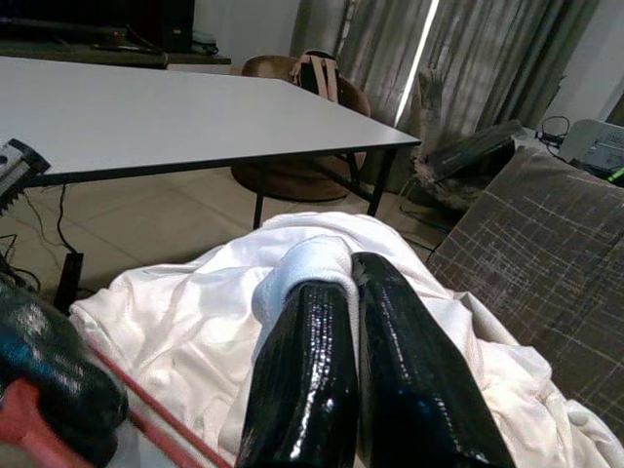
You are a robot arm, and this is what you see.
**Question:** Which lies at the greater depth: the white garment at <312, 257> or point <157, 387>?
**Answer:** Point <157, 387>.

